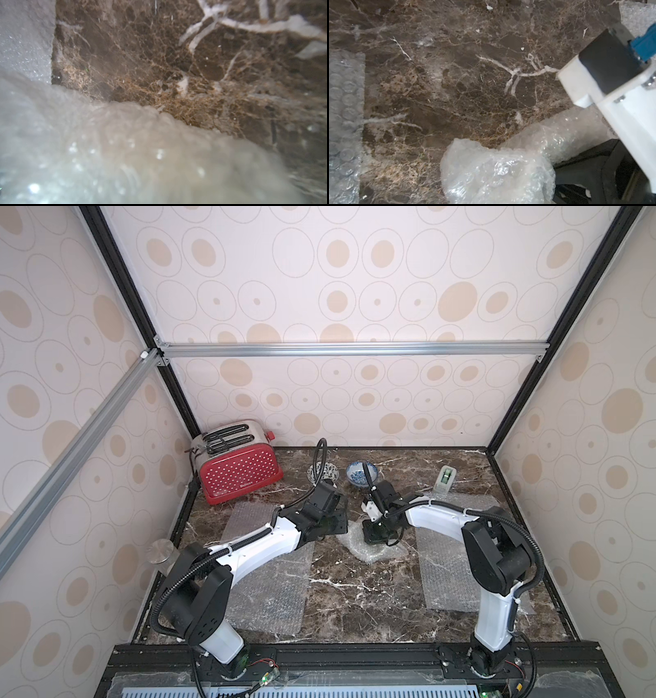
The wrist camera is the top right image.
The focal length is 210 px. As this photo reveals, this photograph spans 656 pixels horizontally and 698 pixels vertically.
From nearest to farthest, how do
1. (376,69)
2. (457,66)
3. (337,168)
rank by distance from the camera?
(337,168) → (376,69) → (457,66)

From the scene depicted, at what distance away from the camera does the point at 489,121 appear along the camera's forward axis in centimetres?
21.8

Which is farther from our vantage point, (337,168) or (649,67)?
(337,168)

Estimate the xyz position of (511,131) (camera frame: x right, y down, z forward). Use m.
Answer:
(0.020, 0.030, 0.224)

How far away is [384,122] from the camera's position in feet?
0.618

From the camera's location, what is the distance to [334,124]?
0.573 ft

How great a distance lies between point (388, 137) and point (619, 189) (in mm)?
183

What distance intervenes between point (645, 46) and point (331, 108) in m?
0.226

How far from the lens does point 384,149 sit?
0.185 metres

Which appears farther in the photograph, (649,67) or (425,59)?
(425,59)

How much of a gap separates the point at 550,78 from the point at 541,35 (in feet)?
0.167

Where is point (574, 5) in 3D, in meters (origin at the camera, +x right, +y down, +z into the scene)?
(0.112, -0.124, 0.280)

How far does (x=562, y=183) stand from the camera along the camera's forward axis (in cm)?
17.2

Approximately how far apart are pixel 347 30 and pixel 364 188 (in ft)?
0.417

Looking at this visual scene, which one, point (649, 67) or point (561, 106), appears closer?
point (649, 67)

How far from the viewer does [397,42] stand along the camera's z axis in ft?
0.661

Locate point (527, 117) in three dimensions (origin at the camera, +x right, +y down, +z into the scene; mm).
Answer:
(39, 16, 233)

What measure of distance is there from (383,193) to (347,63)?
10.6 centimetres

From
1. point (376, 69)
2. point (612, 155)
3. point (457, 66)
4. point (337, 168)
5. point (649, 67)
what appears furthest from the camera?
point (457, 66)

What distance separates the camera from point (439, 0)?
220 millimetres

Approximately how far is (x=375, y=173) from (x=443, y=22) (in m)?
0.145

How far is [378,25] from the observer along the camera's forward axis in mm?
199

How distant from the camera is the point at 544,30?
0.846 ft
